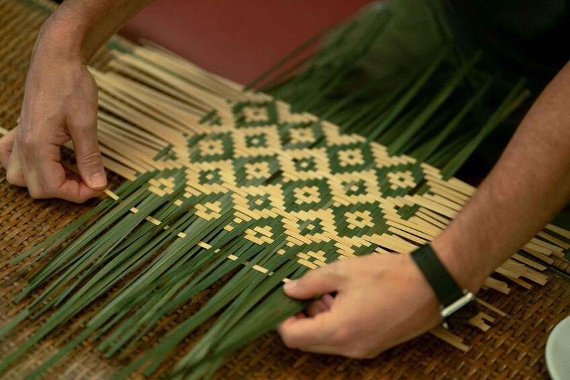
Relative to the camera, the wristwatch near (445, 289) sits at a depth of 0.686 m.
